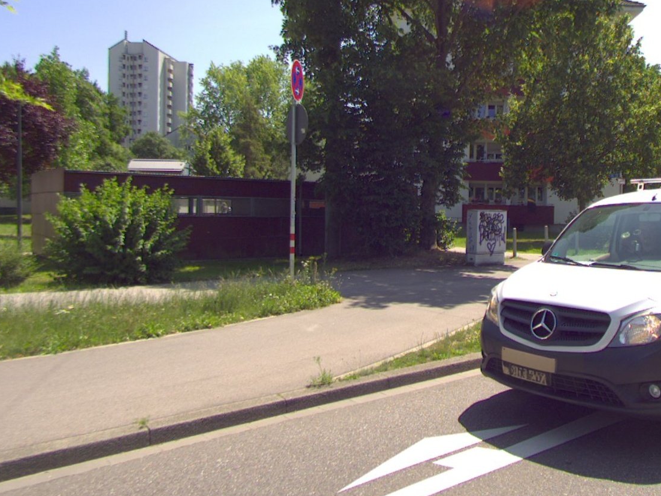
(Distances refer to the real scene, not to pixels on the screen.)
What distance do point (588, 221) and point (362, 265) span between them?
28.5 feet

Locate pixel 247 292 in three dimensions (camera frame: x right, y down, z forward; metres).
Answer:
(-1.12, 0.59, 8.49)

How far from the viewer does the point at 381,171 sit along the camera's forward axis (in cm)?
1495

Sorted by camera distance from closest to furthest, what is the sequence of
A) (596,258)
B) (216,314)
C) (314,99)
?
(596,258)
(216,314)
(314,99)

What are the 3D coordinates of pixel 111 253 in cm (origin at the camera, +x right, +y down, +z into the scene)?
(-378, 7, 1099)

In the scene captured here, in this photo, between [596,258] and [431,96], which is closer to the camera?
[596,258]

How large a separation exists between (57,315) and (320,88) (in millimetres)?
10099

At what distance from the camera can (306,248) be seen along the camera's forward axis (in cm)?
1839

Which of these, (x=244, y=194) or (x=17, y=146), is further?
(x=17, y=146)

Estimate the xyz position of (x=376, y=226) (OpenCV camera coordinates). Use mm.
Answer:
(1219, -524, 15233)

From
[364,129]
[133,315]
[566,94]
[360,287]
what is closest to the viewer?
[133,315]

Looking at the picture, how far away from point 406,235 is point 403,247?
2.55 feet

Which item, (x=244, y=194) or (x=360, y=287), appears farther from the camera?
(x=244, y=194)

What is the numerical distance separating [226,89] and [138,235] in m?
57.5

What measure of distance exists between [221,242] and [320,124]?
4.84m

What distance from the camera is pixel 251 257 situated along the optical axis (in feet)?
57.1

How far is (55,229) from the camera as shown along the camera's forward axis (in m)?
11.3

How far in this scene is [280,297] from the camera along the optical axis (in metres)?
8.57

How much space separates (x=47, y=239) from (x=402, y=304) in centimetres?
645

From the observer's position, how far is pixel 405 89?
46.1ft

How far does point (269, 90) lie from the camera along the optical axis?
6485cm

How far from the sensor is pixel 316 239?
61.0ft

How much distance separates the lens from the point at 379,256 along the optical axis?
620 inches
